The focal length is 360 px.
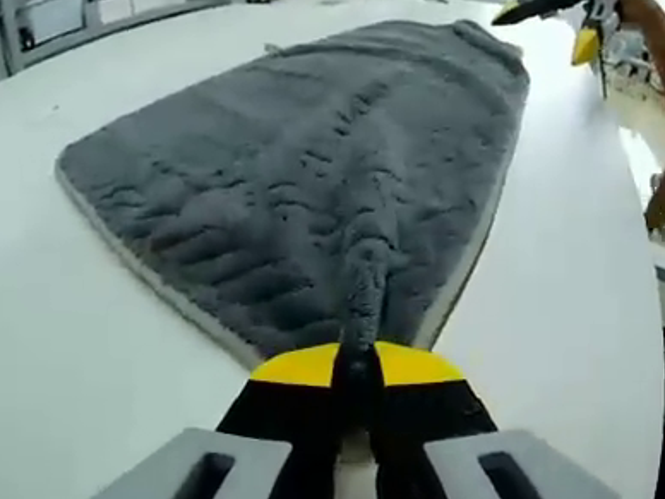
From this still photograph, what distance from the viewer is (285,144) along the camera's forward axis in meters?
0.215

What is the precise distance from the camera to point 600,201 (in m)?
0.197

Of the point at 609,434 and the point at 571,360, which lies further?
the point at 571,360

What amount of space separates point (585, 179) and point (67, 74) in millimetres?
768

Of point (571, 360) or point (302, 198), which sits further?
point (302, 198)

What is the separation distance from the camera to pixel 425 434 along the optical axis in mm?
72

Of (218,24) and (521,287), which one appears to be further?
(218,24)

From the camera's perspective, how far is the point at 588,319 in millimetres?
133

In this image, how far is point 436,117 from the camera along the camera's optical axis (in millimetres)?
262

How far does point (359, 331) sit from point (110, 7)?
7.948 feet

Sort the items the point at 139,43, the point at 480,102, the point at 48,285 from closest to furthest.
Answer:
1. the point at 48,285
2. the point at 480,102
3. the point at 139,43

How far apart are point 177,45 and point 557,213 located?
660mm

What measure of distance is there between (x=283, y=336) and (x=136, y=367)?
2.43 inches

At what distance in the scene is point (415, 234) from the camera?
0.162m

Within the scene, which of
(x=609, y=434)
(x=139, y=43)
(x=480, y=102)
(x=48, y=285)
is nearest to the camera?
(x=609, y=434)

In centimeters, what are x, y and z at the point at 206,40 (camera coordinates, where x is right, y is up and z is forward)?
(-24.2, 37.5, 56.4)

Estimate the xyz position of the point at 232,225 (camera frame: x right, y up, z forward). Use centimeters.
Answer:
(-4.8, 1.1, 17.0)

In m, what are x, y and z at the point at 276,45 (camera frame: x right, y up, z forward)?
(-0.090, 0.307, 0.488)

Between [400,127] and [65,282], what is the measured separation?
0.237 m

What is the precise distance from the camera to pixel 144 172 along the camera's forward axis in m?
0.215

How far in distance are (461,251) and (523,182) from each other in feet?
0.303

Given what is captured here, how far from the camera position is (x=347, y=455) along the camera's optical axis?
0.318 feet

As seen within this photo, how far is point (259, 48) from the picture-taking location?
0.478 metres
